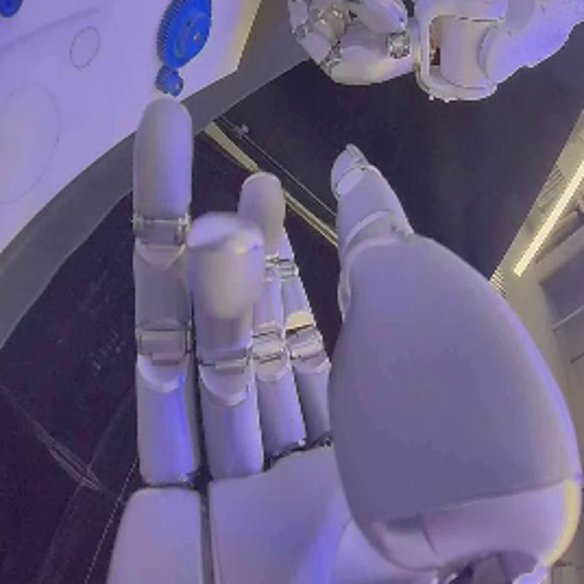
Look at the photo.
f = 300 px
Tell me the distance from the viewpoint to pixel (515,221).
approx. 1046 millimeters
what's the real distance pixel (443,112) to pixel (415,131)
approx. 126 millimeters
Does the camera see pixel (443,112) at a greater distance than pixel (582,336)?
no
